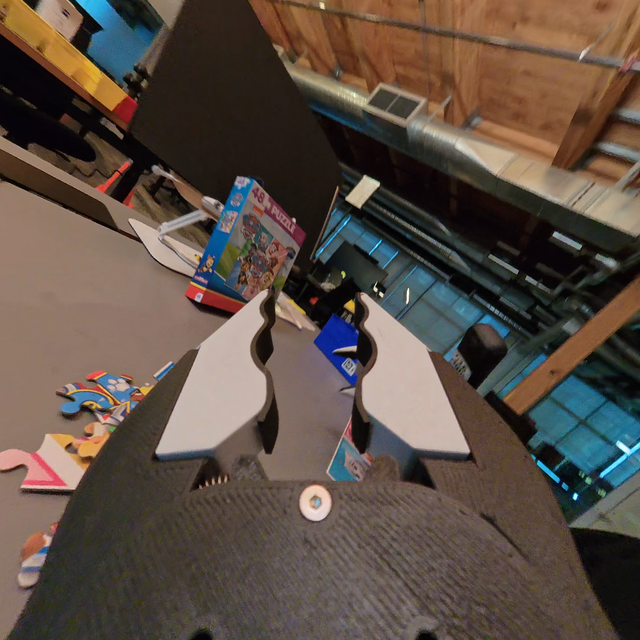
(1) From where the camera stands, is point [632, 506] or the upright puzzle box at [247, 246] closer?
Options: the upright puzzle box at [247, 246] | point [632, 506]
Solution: the upright puzzle box at [247, 246]
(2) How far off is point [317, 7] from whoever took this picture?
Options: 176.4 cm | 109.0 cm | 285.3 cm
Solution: 285.3 cm
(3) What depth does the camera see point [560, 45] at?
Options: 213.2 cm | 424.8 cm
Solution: 213.2 cm
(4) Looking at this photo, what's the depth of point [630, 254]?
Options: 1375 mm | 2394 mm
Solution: 2394 mm
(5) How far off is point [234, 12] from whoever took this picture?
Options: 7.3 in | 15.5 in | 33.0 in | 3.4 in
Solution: 15.5 in
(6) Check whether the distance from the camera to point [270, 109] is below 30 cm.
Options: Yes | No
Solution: No
